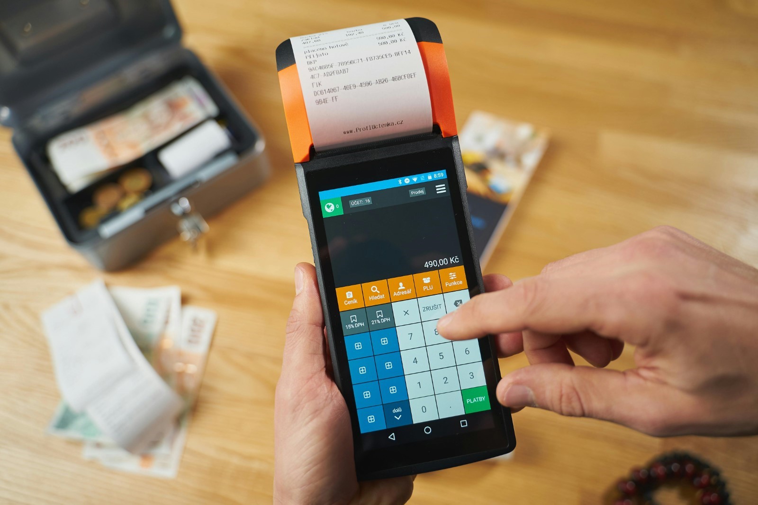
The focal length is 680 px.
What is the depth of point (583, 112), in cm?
54.8
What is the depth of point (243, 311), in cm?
49.5
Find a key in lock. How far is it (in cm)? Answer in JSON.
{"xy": [189, 223], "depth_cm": 49.9}
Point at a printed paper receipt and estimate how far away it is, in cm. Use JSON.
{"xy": [363, 83], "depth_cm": 34.9}
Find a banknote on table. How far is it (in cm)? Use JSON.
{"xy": [188, 391], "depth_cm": 47.2}
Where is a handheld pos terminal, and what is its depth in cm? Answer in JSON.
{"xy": [393, 244], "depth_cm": 37.6}
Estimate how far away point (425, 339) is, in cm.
37.2
